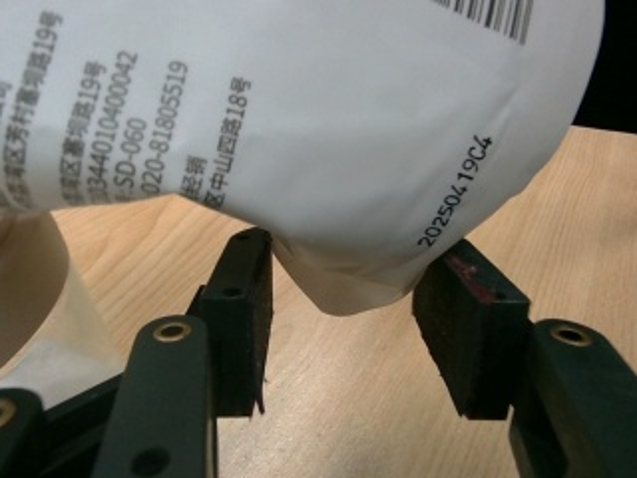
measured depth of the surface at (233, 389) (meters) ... 0.075
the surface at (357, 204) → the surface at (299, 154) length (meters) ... 0.012
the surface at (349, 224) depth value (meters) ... 0.069
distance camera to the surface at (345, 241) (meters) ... 0.071
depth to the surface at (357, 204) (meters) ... 0.067
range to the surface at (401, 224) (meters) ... 0.072
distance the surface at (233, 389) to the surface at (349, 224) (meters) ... 0.035
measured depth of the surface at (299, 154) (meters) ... 0.062
